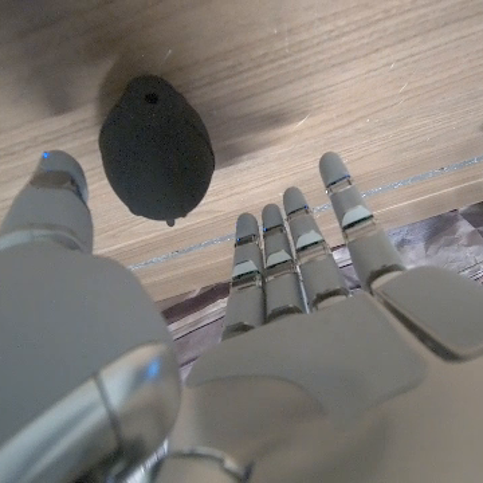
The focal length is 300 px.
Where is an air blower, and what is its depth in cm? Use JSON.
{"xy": [156, 149], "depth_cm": 12.8}
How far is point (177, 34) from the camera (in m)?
0.12
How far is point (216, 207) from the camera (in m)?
0.28
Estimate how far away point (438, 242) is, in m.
0.63
